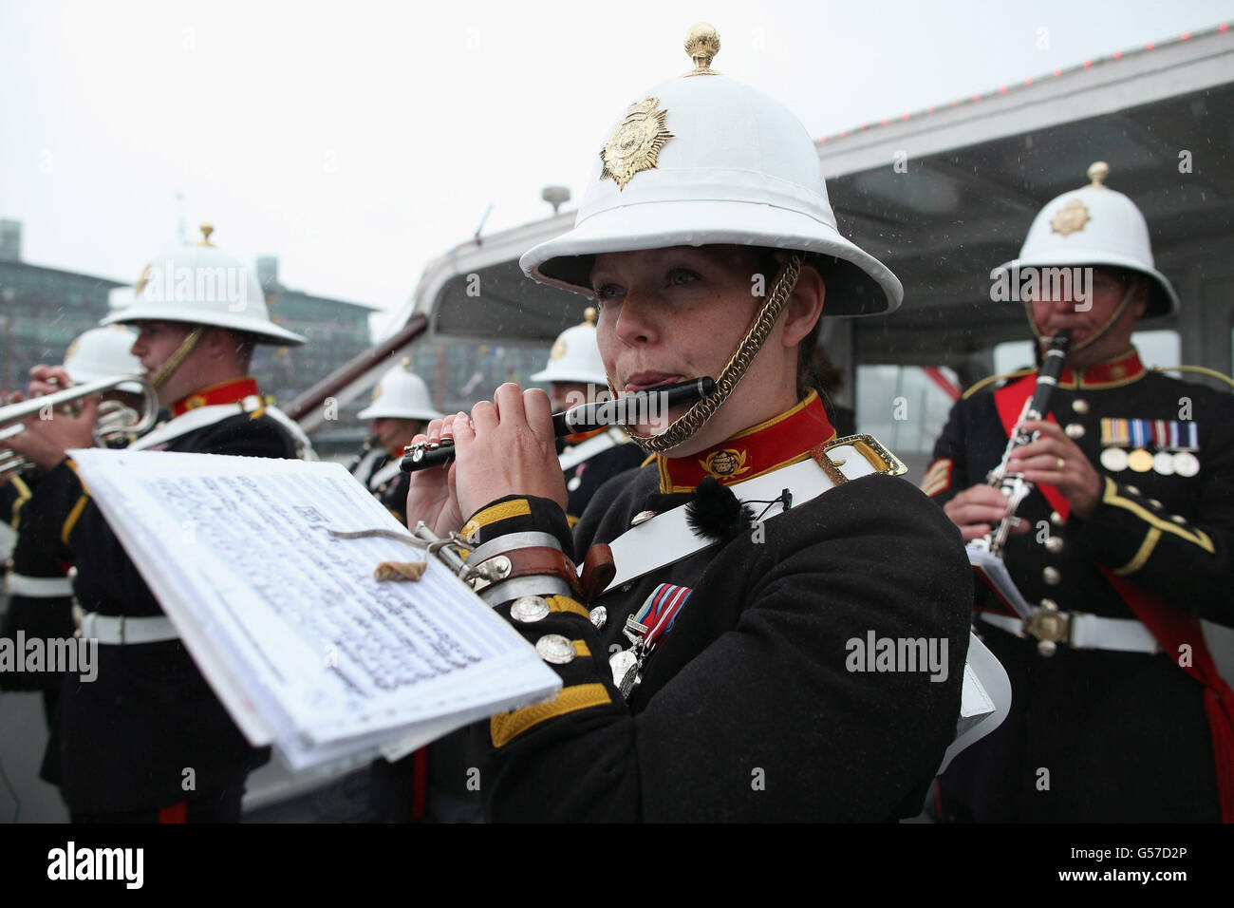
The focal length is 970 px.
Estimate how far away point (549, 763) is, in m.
0.61
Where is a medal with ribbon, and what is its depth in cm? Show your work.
Position in the image: (645, 633)
Edges: (616, 685), (674, 584)
Size in the image = sqrt((674 - 616)**2 + (685 - 584)**2) = 116 px
Real size ~ 9.1 cm
Depth = focal length * real size / size in the image = 970 * 9.1 / 116 = 76.1 cm
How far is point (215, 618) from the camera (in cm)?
47.9
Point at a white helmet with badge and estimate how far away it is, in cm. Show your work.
Position in the image: (712, 199)
Edges: (612, 128), (871, 314)
Size in the image = sqrt((871 - 612)**2 + (314 - 128)**2) = 319 px
Real size ~ 25.2 cm
Depth = focal length * real size / size in the image = 970 * 25.2 / 319 = 76.6 cm
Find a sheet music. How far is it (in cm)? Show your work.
Position in the image: (309, 604)
Edges: (73, 452), (495, 711)
Size in the image = sqrt((495 - 73)**2 + (711 - 452)**2) = 495 px
Real size ~ 26.8 cm
Depth = focal length * real size / size in the image = 970 * 26.8 / 495 = 52.5 cm
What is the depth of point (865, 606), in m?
0.64
